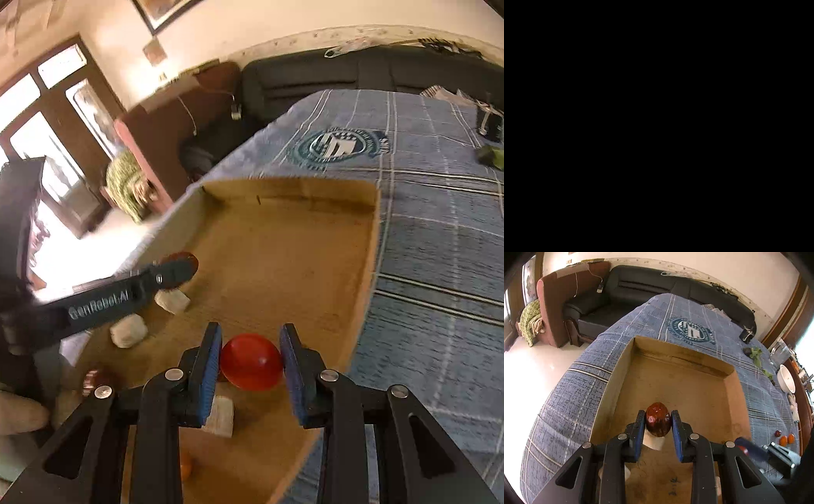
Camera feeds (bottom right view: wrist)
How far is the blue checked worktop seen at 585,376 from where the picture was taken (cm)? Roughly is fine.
15 cm.
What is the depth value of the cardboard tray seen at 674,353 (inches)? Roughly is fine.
8 in.
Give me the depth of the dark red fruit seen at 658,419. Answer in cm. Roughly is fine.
10 cm.
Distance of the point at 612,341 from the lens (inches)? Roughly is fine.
8 in.
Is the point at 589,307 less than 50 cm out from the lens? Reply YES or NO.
NO.
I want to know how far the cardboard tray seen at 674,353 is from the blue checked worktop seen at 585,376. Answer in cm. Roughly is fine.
15 cm.
